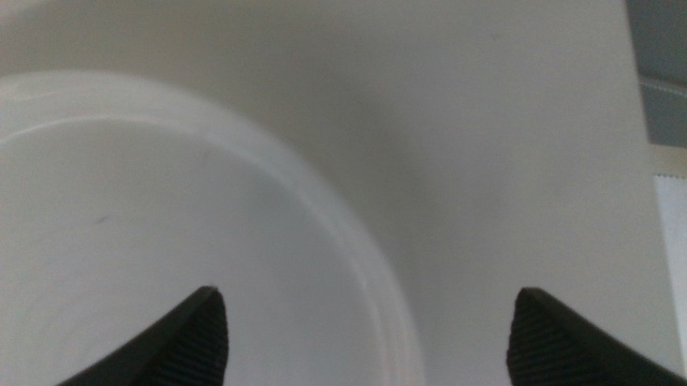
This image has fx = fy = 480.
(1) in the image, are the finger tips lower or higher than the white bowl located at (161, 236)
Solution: lower
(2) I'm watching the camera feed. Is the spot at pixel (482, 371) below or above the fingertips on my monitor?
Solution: below
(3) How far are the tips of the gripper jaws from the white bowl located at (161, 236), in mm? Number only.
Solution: 74
